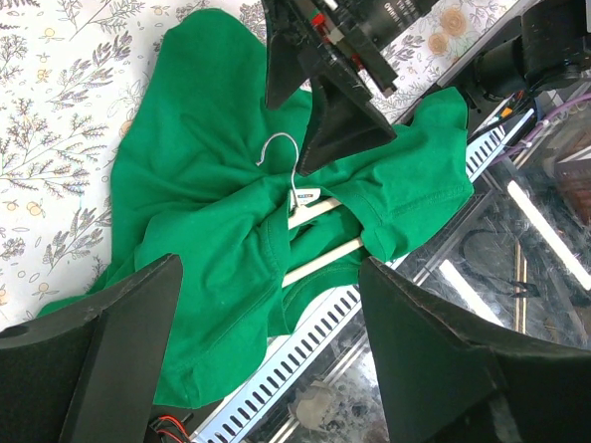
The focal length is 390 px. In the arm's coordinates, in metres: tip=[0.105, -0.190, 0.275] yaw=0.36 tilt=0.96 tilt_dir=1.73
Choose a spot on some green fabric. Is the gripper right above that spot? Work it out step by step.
Green fabric: pixel (191, 195)
Where the gripper would land: (203, 247)
Error right in the image ~ -0.008 m
Error up in the image ~ 0.051 m
Image right, in the arm's axes = (cos(yaw), sin(yaw)) = (cos(0.36), sin(0.36)) = (0.936, 0.352)
Image up, in the arm's axes = (-sin(yaw), cos(yaw)) = (-0.352, 0.936)
Move = error right * image right + error up * image up = -0.008 * (0.936, 0.352) + 0.051 * (-0.352, 0.936) = (-0.025, 0.045) m
Goal = tip + move = (0.105, -0.190) + (-0.025, 0.045) = (0.080, -0.145) m
Distance to move = sqrt((-0.025)**2 + 0.045**2) = 0.051 m
Lined up (within 0.02 m)? 0.051 >= 0.02, so no
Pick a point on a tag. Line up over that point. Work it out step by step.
Tag: pixel (306, 195)
Where the gripper would land: (203, 247)
Error right in the image ~ 0.106 m
Error up in the image ~ 0.053 m
Image right, in the arm's axes = (cos(yaw), sin(yaw)) = (cos(0.36), sin(0.36)) = (0.936, 0.352)
Image up, in the arm's axes = (-sin(yaw), cos(yaw)) = (-0.352, 0.936)
Move = error right * image right + error up * image up = 0.106 * (0.936, 0.352) + 0.053 * (-0.352, 0.936) = (0.081, 0.087) m
Goal = tip + move = (0.105, -0.190) + (0.081, 0.087) = (0.186, -0.103) m
Distance to move = sqrt(0.081**2 + 0.087**2) = 0.119 m
Already lined up (within 0.02 m)? 0.119 >= 0.02, so no
